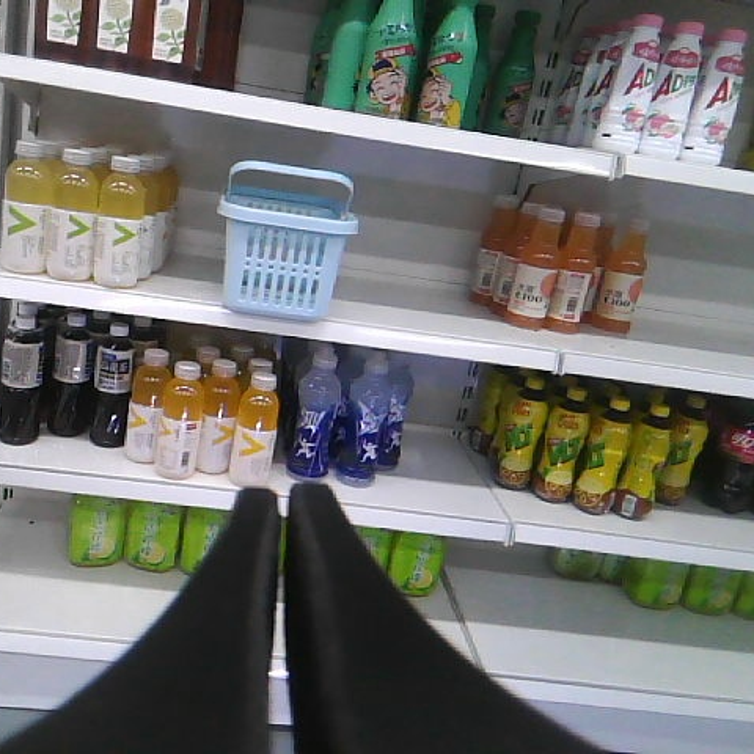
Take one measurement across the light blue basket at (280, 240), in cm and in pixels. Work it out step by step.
True span ≈ 16.9 cm
Edges: (225, 233), (345, 249)
Span in the image = √((345 − 225)² + (249 − 233)²) = 121 px
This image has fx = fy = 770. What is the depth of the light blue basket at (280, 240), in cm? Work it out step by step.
Distance from the camera = focal length × true span / span in the image = 770 × 16.9 / 121 = 107.5 cm
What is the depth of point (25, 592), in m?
1.302
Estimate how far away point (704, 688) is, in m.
1.324
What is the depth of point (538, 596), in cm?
151.1
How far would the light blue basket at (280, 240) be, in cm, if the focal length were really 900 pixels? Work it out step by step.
Distance from the camera = focal length × true span / span in the image = 900 × 16.9 / 121 = 125.7 cm
